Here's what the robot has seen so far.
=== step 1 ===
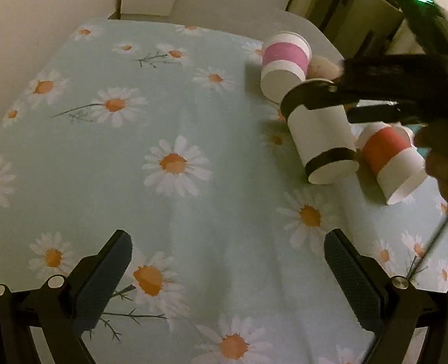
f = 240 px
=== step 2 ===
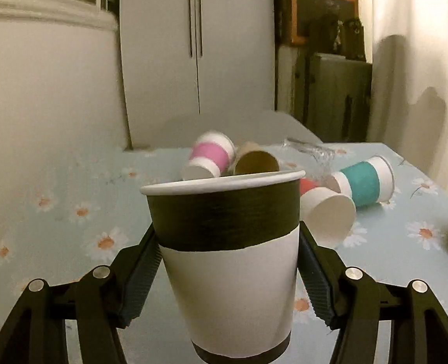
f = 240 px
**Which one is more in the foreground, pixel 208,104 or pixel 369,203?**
Pixel 369,203

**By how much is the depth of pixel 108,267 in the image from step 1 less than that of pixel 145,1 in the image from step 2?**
105.0 centimeters

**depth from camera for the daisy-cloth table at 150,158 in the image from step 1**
20.4 centimeters

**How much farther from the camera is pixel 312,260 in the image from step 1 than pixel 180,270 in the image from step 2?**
10.1 centimeters

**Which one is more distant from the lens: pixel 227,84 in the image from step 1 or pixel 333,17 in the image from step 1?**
Pixel 333,17 in the image from step 1

